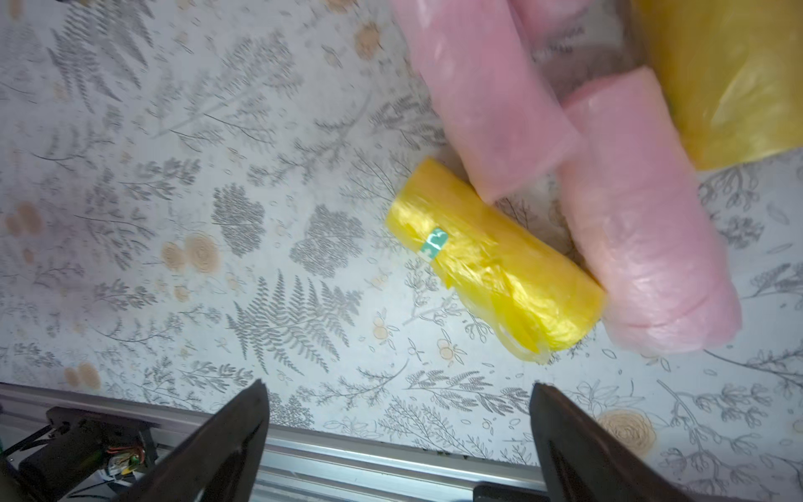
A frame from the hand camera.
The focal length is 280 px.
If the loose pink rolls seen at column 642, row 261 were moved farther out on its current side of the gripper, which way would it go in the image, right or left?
right
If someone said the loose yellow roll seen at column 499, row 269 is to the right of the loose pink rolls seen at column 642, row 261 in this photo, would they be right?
no
